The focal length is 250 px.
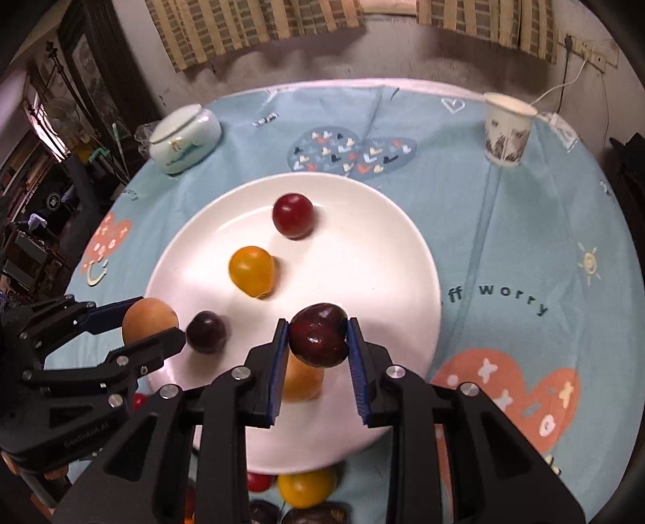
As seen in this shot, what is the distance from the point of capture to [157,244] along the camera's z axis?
274 millimetres

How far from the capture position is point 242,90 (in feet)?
3.002

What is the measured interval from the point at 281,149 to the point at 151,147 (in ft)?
0.778

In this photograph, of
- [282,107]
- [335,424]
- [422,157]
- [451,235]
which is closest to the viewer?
[335,424]

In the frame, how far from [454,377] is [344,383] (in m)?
0.079

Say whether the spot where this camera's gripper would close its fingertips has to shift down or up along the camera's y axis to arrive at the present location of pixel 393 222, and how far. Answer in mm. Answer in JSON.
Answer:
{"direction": "up", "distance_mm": 68}

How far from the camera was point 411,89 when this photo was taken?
0.341m

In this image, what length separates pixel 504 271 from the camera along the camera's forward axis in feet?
0.563

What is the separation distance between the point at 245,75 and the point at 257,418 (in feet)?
3.991

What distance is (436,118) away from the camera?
0.289 metres

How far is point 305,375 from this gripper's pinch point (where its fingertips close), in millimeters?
33

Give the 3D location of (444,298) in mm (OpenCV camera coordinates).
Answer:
(98, 28, 177)

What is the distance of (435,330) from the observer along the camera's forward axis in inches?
5.27

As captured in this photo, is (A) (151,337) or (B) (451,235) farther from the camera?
(B) (451,235)

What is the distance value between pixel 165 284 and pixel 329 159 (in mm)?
237

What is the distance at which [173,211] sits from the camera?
0.298 m

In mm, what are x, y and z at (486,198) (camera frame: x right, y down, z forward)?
(174, -68, 210)

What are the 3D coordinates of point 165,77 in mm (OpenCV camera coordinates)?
(-850, -1022, 872)

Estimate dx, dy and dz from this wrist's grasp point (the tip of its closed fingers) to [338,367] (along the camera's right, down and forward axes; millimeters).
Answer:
(12, 37, 35)

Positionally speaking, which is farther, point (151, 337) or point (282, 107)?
point (282, 107)

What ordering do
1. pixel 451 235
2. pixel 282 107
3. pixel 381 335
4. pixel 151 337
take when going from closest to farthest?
1. pixel 151 337
2. pixel 381 335
3. pixel 451 235
4. pixel 282 107

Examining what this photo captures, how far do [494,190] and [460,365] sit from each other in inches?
7.44

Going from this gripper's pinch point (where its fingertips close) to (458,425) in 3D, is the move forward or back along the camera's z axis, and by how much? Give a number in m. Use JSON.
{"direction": "back", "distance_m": 0.077}

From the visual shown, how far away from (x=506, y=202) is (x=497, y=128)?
0.301 feet

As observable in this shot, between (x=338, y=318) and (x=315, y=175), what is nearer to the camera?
(x=338, y=318)

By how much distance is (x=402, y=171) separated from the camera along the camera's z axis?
9.89 inches

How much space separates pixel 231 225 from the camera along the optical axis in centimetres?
24.3
